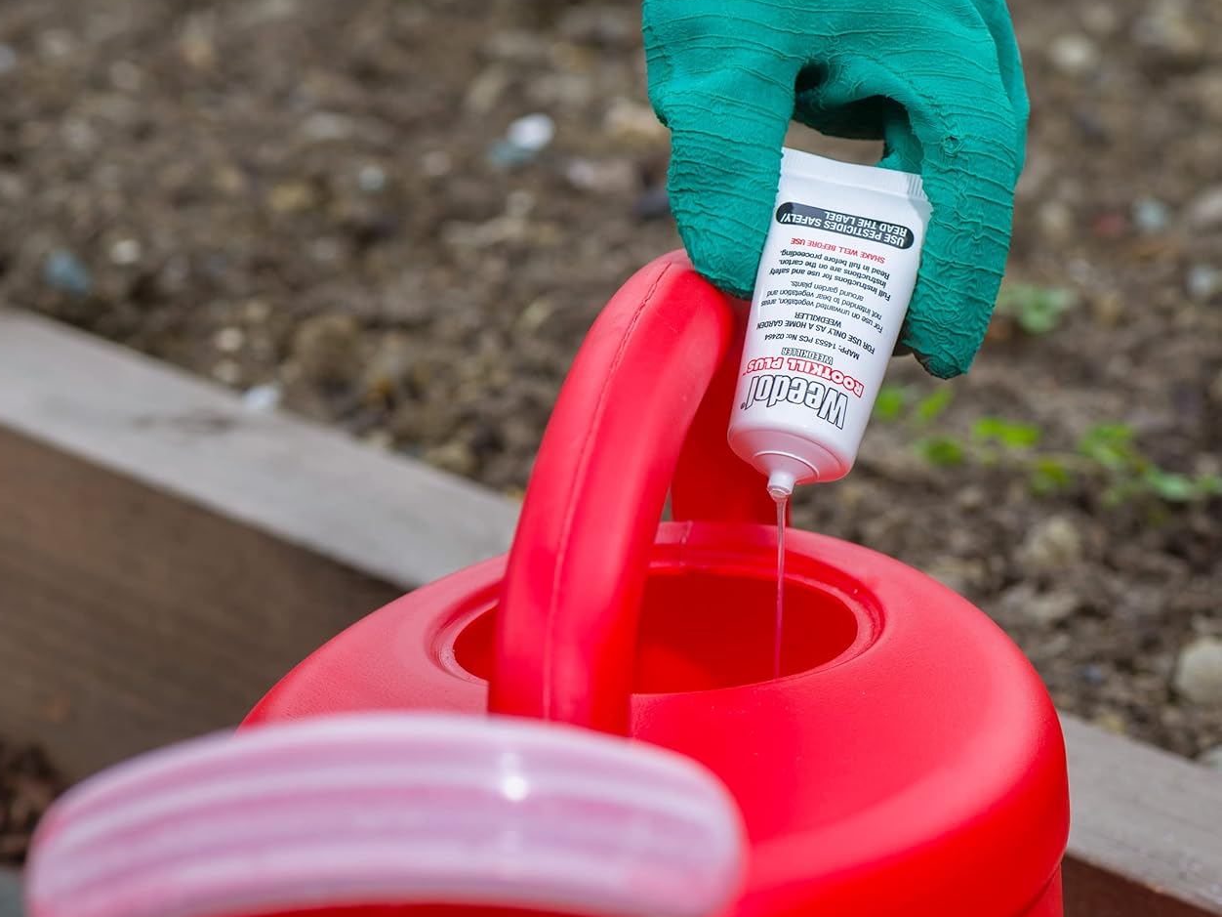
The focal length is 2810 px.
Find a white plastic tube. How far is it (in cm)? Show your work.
Position in the image: (826, 314)
Edge pixels: (779, 496), (864, 165)
Size in pixels = √((864 - 779)² + (496 - 165)²) = 342 px
True size ≈ 9.1 cm
Distance from the camera = focal length × true size / size in pixels = 2810 × 9.1 / 342 = 74.8 cm
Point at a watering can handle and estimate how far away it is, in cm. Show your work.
Position in the image: (618, 495)
Edge pixels: (539, 715), (697, 275)
Size in pixels = √((697 - 539)² + (715 - 275)²) = 468 px
True size ≈ 11.3 cm
Distance from the camera = focal length × true size / size in pixels = 2810 × 11.3 / 468 = 67.8 cm
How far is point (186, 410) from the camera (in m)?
1.247
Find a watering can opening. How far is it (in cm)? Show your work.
Position in the image: (712, 627)
Edge pixels: (442, 650), (867, 615)
Size in pixels = √((867 - 442)² + (650 - 615)²) = 426 px
True size ≈ 12.6 cm
Distance from the camera = focal length × true size / size in pixels = 2810 × 12.6 / 426 = 83.1 cm
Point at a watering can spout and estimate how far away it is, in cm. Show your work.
Position in the image: (384, 855)
Edge pixels: (32, 873), (741, 838)
Size in pixels = √((741 - 32)² + (873 - 838)²) = 710 px
True size ≈ 14.2 cm
Distance from the camera = focal length × true size / size in pixels = 2810 × 14.2 / 710 = 56.2 cm
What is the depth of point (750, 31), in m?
0.764
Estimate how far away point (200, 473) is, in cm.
118.0
